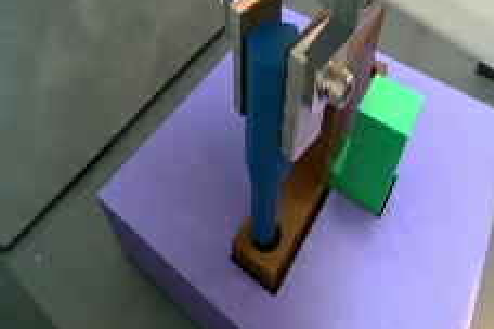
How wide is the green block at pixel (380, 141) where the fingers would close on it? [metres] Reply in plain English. A gripper closing on the green block at pixel (380, 141) needs an opening of about 0.028 m.
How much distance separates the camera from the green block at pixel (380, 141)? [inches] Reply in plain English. The distance from the camera to the green block at pixel (380, 141) is 7.6 in.
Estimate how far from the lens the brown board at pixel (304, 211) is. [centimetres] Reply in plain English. From the viewpoint of this photo, the brown board at pixel (304, 211) is 21.4 cm away.
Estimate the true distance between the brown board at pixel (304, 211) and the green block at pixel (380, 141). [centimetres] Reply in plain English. The real-world distance between the brown board at pixel (304, 211) and the green block at pixel (380, 141) is approximately 5.5 cm.
